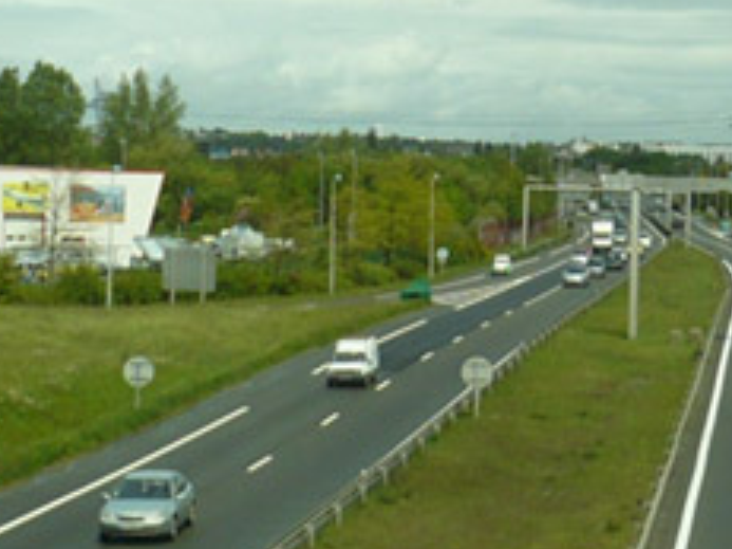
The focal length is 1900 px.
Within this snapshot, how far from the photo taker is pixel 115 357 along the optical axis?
6848cm

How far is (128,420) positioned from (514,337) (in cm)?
2918

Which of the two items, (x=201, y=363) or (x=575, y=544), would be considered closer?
(x=575, y=544)

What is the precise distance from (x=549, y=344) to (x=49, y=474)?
3243 cm

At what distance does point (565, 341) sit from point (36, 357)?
2137 cm

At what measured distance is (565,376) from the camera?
64601mm

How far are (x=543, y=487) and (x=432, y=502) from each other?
3.35 meters

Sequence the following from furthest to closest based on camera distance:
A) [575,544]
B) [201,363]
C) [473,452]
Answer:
[201,363]
[473,452]
[575,544]

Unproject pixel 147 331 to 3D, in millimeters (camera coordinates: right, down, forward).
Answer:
(-8844, 2324, 77814)

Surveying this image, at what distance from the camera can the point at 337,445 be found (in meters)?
49.1

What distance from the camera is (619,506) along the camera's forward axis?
127 feet

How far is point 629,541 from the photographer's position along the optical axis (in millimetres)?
33937

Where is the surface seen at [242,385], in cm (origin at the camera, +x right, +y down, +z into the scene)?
(-398, 360, 6190)

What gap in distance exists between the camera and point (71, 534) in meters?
37.1

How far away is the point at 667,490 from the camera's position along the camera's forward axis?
41.6 meters

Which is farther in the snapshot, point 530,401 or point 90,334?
point 90,334

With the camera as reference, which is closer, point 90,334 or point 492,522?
point 492,522

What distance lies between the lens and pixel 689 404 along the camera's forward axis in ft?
183

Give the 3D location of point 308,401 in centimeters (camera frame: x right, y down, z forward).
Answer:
(-172, 388, 5818)

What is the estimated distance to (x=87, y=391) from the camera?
60.0m

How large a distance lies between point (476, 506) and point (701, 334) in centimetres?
4076

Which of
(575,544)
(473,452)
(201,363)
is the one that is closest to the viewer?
(575,544)

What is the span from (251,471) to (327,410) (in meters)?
10.8
